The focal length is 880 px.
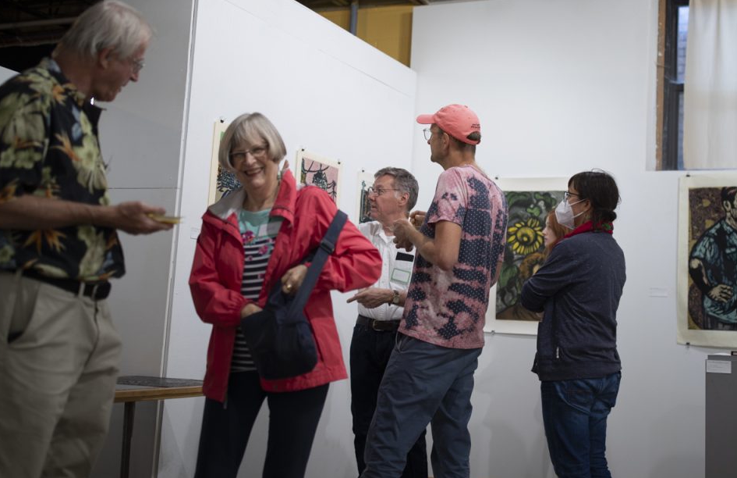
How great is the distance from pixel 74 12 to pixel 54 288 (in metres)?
6.00

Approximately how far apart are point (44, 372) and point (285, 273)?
711 millimetres

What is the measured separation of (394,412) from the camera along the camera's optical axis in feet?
9.50

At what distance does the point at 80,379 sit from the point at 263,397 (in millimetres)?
533

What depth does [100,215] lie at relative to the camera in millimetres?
2058

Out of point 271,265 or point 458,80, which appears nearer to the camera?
point 271,265

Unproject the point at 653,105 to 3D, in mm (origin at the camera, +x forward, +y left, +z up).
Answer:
(5792, -1889, 880)

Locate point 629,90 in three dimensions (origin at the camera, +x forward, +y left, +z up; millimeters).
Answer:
(5677, -1693, 958)

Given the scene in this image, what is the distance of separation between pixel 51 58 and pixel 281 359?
96 cm

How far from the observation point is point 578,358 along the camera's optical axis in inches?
136

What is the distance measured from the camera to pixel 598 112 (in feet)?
18.9

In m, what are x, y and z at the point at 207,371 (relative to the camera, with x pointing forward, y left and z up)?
(2.55, 0.46, -0.38)

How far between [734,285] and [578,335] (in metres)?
2.28

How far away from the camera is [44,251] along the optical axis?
203 cm

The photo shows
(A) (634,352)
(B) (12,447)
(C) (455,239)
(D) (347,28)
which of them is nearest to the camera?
(B) (12,447)

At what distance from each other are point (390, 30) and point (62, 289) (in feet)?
16.1

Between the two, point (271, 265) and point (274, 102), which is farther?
point (274, 102)

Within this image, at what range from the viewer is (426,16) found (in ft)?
20.9

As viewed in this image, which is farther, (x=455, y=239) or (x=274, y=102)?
(x=274, y=102)

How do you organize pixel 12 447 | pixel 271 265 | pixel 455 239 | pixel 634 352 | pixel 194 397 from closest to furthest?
1. pixel 12 447
2. pixel 271 265
3. pixel 455 239
4. pixel 194 397
5. pixel 634 352

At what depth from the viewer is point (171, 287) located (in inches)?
156

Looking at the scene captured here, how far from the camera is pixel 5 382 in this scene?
1.96 meters

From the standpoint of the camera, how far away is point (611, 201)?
3642 mm
